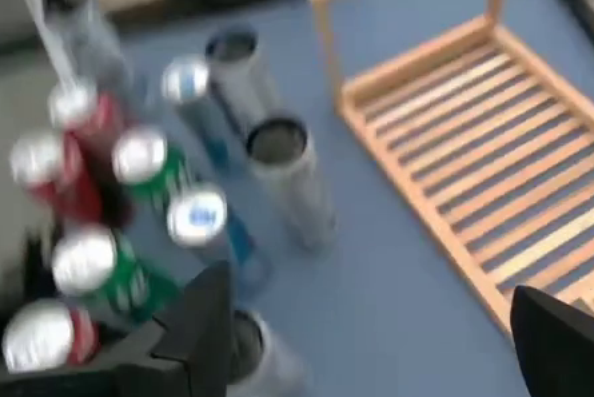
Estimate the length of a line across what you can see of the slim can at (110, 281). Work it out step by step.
Actual size ~ 5.4 cm
Edges: (99, 305), (128, 247)
Apparent size = sqrt((128 - 99)**2 + (305 - 247)**2) = 65 px
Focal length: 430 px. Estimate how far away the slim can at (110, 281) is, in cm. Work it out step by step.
Depth = focal length * actual size / apparent size = 430 * 5.4 / 65 = 35.7 cm
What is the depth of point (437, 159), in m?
0.516
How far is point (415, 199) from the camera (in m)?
0.477
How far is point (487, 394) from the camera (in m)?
0.393
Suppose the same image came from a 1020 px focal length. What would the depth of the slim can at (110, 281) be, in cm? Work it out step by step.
Depth = focal length * actual size / apparent size = 1020 * 5.4 / 65 = 84.7 cm
